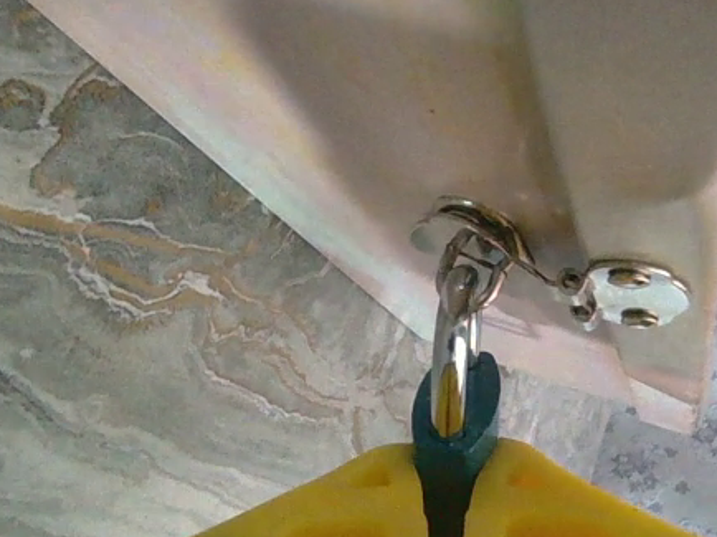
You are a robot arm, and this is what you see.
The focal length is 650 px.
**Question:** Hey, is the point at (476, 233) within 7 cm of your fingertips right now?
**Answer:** Yep

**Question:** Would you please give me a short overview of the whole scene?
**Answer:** A pale panel with shiny metal hardware attached to it extends across the upper right, with a grey marbled surface to its left. At the bottom, a yellow gripper with dark teal parts reaches up to a shiny metal loop connected to the hardware.

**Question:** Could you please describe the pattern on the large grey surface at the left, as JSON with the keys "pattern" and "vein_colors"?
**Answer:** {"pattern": "marbled, with wavy veins", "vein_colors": ["tan", "white"]}

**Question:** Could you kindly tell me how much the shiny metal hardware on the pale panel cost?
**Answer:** Sorry, the photo can't show its price.

